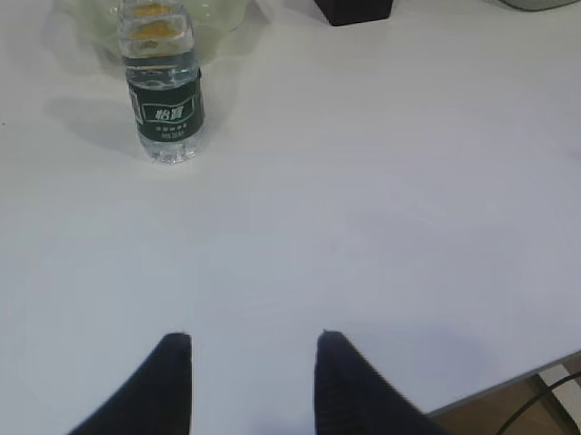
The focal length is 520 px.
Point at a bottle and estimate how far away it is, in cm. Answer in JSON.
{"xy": [155, 24], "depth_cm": 37.3}
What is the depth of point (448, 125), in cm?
49.3
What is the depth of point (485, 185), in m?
0.444
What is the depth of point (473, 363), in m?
0.346
